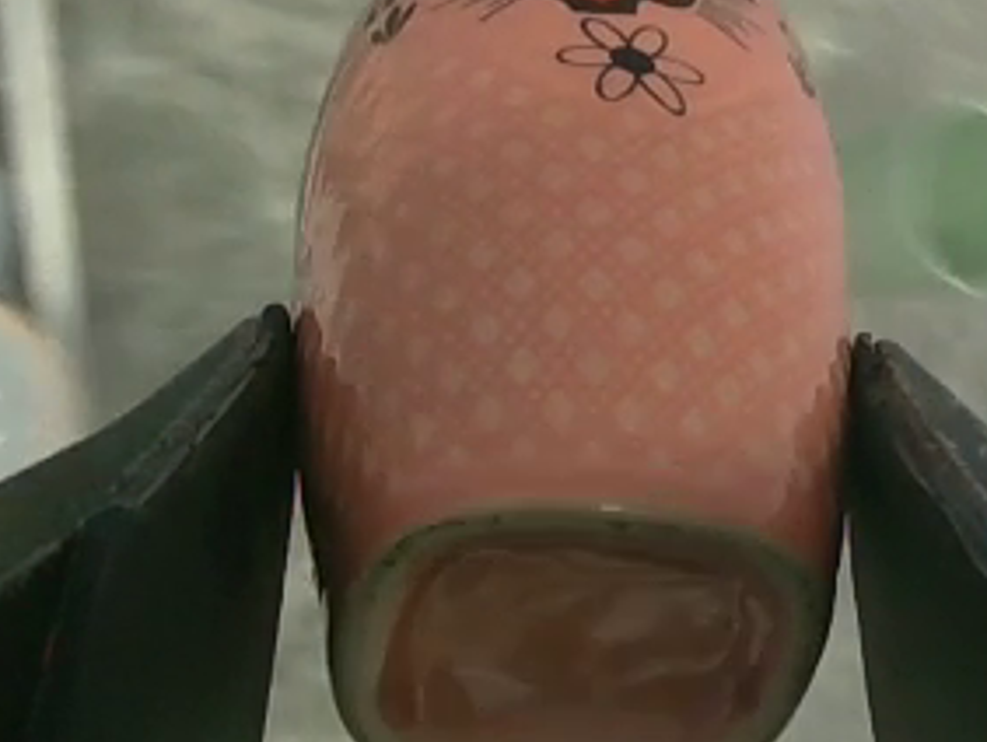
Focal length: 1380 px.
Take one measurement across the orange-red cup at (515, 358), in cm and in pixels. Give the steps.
Real size ≈ 5.2 cm
Edges: (302, 358), (845, 358)
Size in pixels = 845 − 302 = 543 px
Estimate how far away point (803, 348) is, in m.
0.128
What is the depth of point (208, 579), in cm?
10.2
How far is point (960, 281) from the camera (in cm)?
56.1
